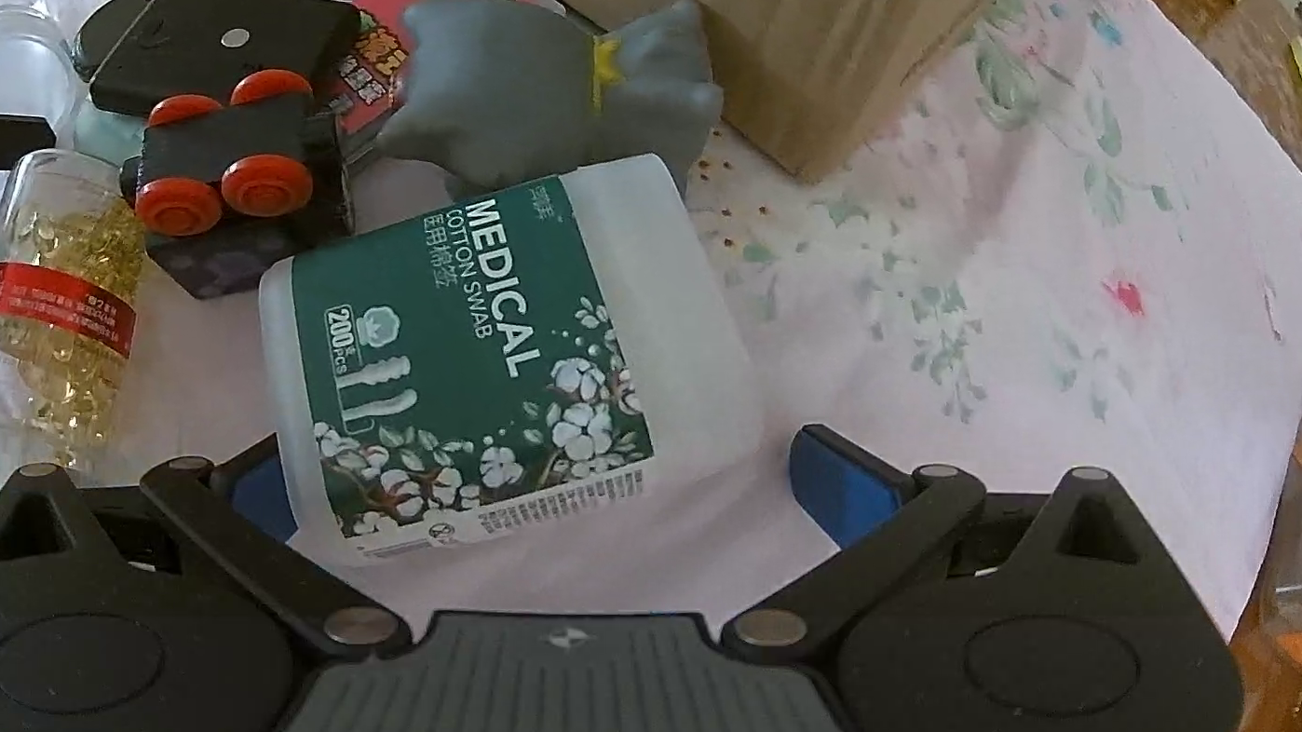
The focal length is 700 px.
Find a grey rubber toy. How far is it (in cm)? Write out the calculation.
Position in the image: (552, 83)
Edge pixels: (400, 94), (723, 94)
Size in pixels = 723 − 400 = 323 px
Actual size ≈ 7.0 cm
Distance from the camera = focal length × actual size / size in pixels = 700 × 7.0 / 323 = 15.2 cm
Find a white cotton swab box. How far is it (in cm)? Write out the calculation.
Position in the image: (496, 360)
Edge pixels: (277, 435), (730, 314)
Size in pixels = √((730 − 277)² + (435 − 314)²) = 469 px
Actual size ≈ 8.1 cm
Distance from the camera = focal length × actual size / size in pixels = 700 × 8.1 / 469 = 12.1 cm
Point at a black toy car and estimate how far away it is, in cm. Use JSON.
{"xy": [237, 176], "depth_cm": 12.5}
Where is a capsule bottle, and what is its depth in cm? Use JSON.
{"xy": [50, 315], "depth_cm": 11.9}
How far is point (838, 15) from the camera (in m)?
0.126
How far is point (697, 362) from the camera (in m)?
0.116
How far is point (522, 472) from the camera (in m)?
0.109
